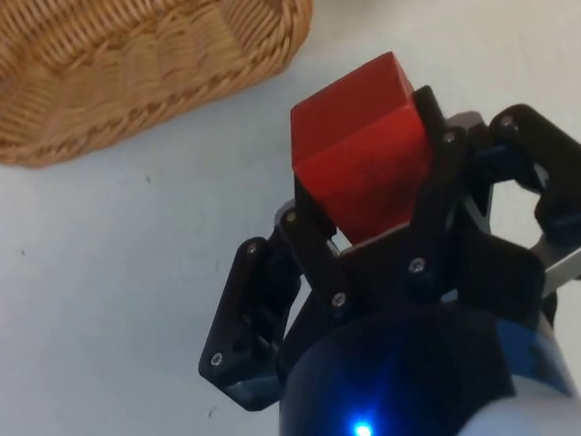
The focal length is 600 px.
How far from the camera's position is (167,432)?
1.850 ft

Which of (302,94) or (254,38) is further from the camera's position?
(302,94)

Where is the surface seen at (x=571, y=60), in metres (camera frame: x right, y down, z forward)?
(0.171, -0.095, 0.366)

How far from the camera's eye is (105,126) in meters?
0.317

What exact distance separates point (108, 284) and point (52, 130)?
6.42 inches

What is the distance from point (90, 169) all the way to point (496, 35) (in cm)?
26.9

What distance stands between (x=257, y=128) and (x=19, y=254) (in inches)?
7.90

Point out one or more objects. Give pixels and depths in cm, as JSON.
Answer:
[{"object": "cube", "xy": [357, 154], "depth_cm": 18.7}]

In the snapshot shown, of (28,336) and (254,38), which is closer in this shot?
(254,38)

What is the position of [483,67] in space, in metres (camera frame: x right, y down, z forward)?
(0.118, -0.092, 0.367)

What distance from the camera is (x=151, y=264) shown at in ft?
1.469

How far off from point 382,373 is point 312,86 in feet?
0.921

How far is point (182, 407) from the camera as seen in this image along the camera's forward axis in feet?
1.783

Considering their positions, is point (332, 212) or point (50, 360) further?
point (50, 360)

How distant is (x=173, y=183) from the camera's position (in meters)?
0.409

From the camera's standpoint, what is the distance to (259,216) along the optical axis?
42.6 cm

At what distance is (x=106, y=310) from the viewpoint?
0.473 m

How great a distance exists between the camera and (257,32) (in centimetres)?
30.2
